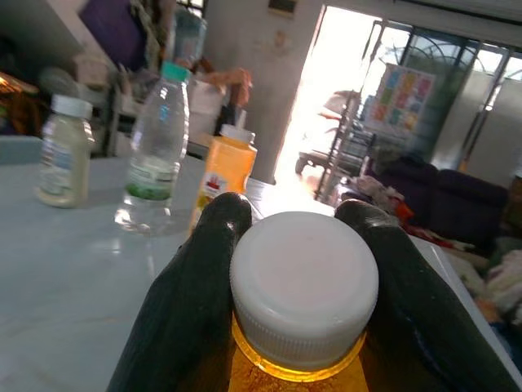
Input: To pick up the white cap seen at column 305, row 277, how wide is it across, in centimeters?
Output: about 2.7cm
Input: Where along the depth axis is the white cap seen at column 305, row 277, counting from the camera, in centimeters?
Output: about 6.1cm
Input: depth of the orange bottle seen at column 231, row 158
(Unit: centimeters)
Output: about 38.3cm
